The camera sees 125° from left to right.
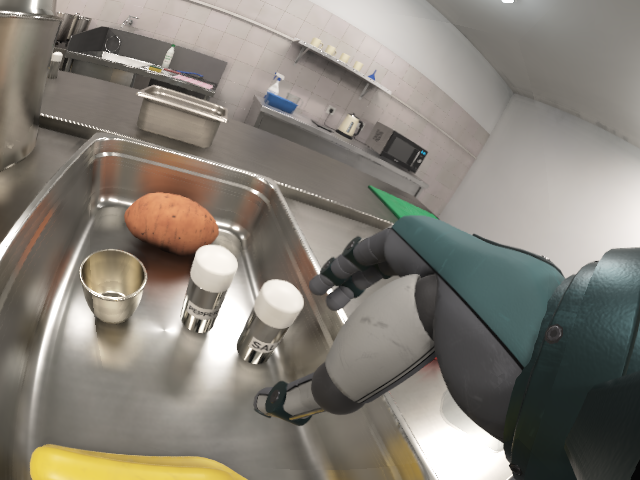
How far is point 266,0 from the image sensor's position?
1.931m

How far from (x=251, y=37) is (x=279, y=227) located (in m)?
2.501

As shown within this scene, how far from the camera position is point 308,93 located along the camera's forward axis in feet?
8.437

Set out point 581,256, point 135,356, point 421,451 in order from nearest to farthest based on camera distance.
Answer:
point 421,451 → point 135,356 → point 581,256

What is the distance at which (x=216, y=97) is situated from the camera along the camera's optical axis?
92.08 inches

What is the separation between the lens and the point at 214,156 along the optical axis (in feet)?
2.257

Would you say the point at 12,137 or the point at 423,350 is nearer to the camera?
the point at 423,350

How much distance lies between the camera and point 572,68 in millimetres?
1606

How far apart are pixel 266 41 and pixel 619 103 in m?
3.276

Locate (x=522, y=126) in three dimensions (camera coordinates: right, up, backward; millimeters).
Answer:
(2657, 1490, -3007)

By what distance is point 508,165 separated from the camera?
3155 millimetres

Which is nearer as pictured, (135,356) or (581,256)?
(135,356)

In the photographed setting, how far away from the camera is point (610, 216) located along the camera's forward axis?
1.920m

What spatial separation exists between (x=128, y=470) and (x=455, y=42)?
3.813 metres

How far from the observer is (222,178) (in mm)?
461

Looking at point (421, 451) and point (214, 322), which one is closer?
point (421, 451)

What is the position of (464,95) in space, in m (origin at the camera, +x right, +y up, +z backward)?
(1.784, 1.784, -3.013)

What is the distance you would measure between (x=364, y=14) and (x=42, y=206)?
3.030m

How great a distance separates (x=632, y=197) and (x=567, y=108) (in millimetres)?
1308

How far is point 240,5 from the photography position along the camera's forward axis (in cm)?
189.7

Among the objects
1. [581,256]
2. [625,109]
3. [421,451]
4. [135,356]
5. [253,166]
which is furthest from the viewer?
[581,256]

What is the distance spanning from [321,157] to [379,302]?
128.1 cm

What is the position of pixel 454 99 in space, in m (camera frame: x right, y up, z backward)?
(1.630, 1.703, -3.015)
